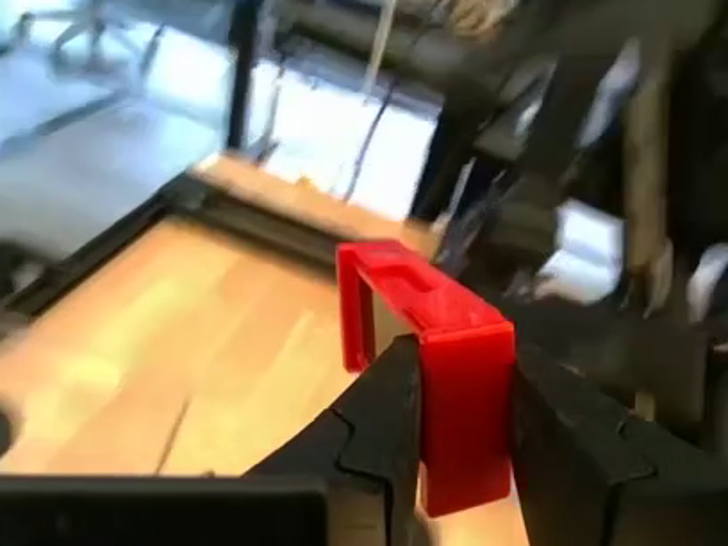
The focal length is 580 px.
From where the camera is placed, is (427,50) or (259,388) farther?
(427,50)

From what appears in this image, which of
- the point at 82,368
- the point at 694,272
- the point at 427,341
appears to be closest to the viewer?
the point at 427,341

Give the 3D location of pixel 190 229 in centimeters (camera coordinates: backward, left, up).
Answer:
(-66.2, 19.3, 4.9)

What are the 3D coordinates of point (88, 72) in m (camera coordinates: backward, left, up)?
(-2.892, 1.342, 0.983)

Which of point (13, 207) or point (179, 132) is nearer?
point (13, 207)

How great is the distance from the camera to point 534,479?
8.8 centimetres

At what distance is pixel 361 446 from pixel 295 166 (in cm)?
250.1

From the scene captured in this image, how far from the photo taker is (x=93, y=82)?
282.0 centimetres

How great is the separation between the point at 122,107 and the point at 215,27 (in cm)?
97.0

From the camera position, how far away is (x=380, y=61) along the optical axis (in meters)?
0.922

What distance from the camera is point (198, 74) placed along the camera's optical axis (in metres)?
3.219

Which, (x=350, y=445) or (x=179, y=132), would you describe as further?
(x=179, y=132)

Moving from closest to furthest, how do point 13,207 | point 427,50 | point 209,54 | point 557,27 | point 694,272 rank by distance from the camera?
point 557,27
point 694,272
point 427,50
point 13,207
point 209,54

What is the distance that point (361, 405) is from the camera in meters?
0.076

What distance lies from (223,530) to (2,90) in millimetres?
3062

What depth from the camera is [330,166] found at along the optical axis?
2571 millimetres

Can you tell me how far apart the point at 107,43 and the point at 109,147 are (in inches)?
44.02

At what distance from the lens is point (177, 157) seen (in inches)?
96.30

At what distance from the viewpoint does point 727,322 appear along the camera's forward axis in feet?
0.538

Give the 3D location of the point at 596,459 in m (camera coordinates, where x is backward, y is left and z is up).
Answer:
(-0.065, -0.027, -0.022)

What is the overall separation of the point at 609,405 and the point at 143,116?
288.4 centimetres

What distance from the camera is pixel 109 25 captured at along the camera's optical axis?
10.564 feet

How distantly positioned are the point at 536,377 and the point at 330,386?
45.1 cm
